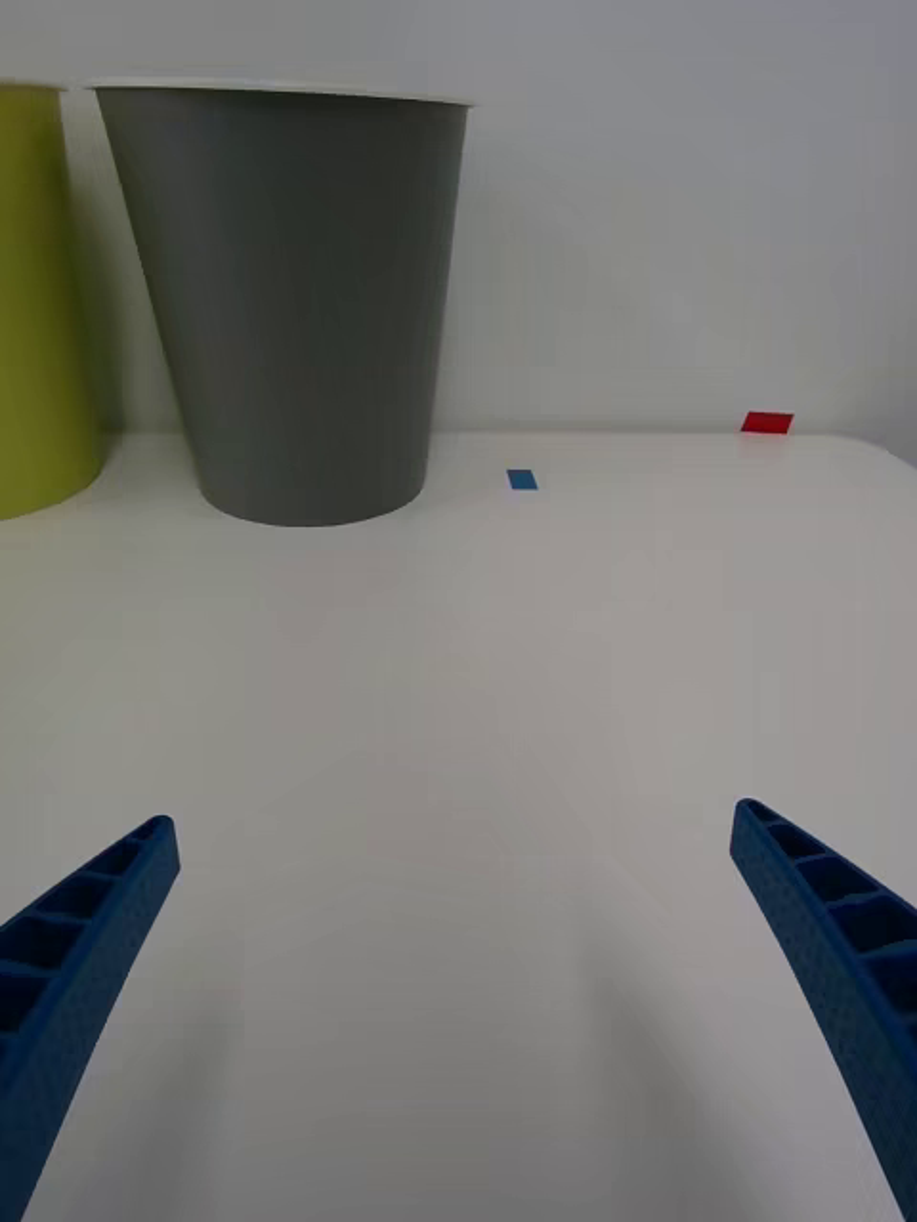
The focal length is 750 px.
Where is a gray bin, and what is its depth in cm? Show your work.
Position in the image: (287, 308)
Edges: (261, 521), (280, 90)
Apparent span = √((280 − 261)² + (521 − 90)²) = 431 px
Actual span ≈ 22.8 cm
Depth = focal length × actual span ÷ apparent span = 750 × 22.8 ÷ 431 = 39.7 cm
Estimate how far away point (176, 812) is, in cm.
27.1
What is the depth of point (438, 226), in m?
0.414
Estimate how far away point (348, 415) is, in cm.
43.5
